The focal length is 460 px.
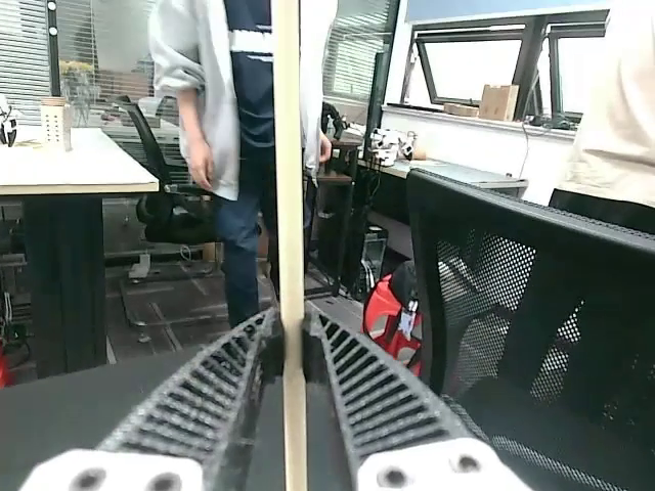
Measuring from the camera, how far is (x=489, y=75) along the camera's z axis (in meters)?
2.55

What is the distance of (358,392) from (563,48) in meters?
2.53

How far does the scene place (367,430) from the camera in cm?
8.7

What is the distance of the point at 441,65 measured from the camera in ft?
9.09

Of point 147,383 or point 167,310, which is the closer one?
point 147,383

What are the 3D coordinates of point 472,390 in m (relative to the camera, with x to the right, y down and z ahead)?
(0.165, 0.166, 0.512)

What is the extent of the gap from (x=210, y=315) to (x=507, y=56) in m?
1.99

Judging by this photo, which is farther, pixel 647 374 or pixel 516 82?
pixel 516 82

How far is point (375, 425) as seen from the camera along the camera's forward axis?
0.288ft

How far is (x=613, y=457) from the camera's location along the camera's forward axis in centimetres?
41.8

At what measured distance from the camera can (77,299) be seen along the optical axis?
1284 mm

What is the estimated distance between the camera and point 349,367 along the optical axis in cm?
10.4

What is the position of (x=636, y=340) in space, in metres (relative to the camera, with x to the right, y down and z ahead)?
(0.246, 0.079, 0.364)

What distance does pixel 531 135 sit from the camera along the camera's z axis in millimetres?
2219

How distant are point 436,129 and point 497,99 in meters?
0.37

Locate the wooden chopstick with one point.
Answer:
[289, 184]

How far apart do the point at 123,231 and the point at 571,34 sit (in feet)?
7.57
